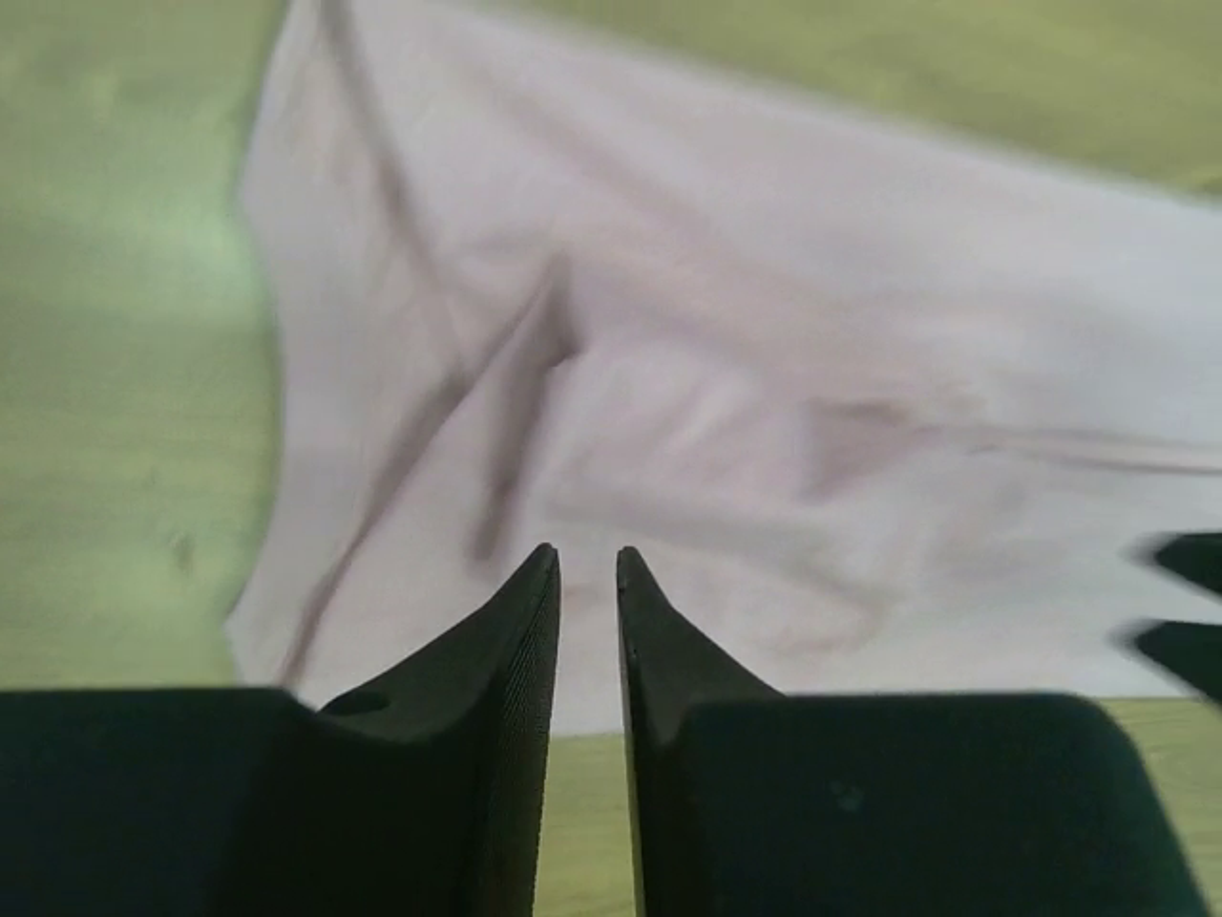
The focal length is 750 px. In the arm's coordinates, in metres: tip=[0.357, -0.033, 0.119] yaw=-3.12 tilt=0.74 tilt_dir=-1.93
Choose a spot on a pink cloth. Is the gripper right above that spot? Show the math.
Pink cloth: at (762, 384)
Where the gripper would land: (491, 460)
Error right in the image ≈ 0.102 m
Error up in the image ≈ 0.022 m
Image right, in the arm's axes = (cos(yaw), sin(yaw)) = (cos(-3.12), sin(-3.12)) = (-1.000, -0.022)
Image up, in the arm's axes = (-sin(yaw), cos(yaw)) = (0.022, -1.000)
Move = error right × image right + error up × image up = 0.102 × (-1.000, -0.022) + 0.022 × (0.022, -1.000) = (-0.102, -0.024) m
Goal = tip + move = (0.357, -0.033) + (-0.102, -0.024) = (0.255, -0.057) m
Length of the move = √((-0.102)² + (-0.024)²) = 0.105 m
Lined up (within 0.02 m)? 0.105 ≥ 0.02, so no
